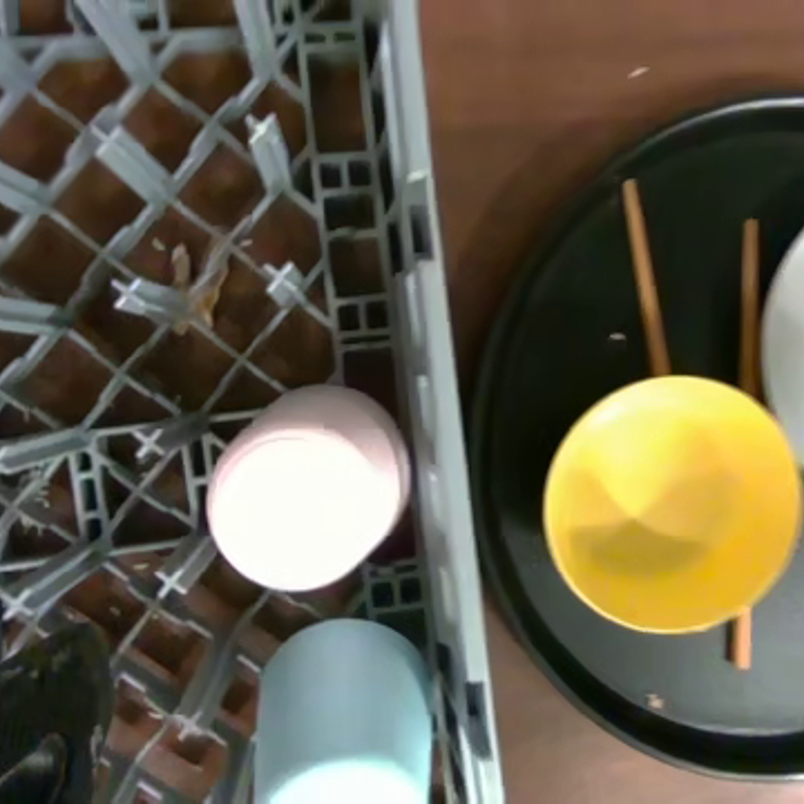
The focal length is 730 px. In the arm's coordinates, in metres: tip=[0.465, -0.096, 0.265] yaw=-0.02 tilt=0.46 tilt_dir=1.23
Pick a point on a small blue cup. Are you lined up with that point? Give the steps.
Small blue cup: at (345, 704)
Spot straight below the gripper: (393, 491)
Gap right in the picture ≈ -0.016 m
Gap up in the picture ≈ -0.077 m
Picture right, in the arm's axes = (cos(yaw), sin(yaw)) = (cos(-0.02), sin(-0.02)) = (1.000, -0.020)
Picture up, in the arm's axes = (-sin(yaw), cos(yaw)) = (0.020, 1.000)
Move = gap right × picture right + gap up × picture up = -0.016 × (1.000, -0.020) + (-0.077) × (0.020, 1.000) = (-0.018, -0.077) m
New position = tip + move = (0.465, -0.096) + (-0.018, -0.077) = (0.447, -0.173) m
Length of the move = √((-0.018)² + (-0.077)²) = 0.079 m
Lined up (within 0.02 m)? 0.079 ≥ 0.02, so no
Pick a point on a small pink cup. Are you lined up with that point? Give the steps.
Small pink cup: at (307, 487)
Spot straight below the gripper: (393, 491)
Gap right in the picture ≈ -0.029 m
Gap up in the picture ≈ 0.003 m
Picture right, in the arm's axes = (cos(yaw), sin(yaw)) = (cos(-0.02), sin(-0.02)) = (1.000, -0.020)
Picture up, in the arm's axes = (-sin(yaw), cos(yaw)) = (0.020, 1.000)
Move = gap right × picture right + gap up × picture up = -0.029 × (1.000, -0.020) + 0.003 × (0.020, 1.000) = (-0.029, 0.004) m
New position = tip + move = (0.465, -0.096) + (-0.029, 0.004) = (0.436, -0.092) m
Length of the move = √((-0.029)² + 0.004²) = 0.029 m
Lined up (within 0.02 m)? 0.029 ≥ 0.02, so no
